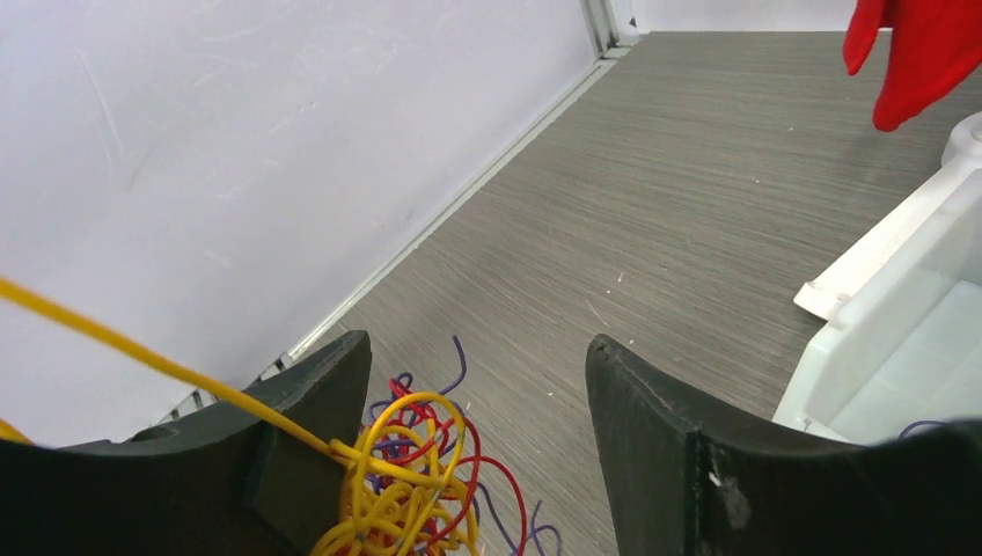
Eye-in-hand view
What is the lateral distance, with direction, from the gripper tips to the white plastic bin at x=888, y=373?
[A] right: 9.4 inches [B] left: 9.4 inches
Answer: A
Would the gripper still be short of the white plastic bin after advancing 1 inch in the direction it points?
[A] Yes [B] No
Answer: A
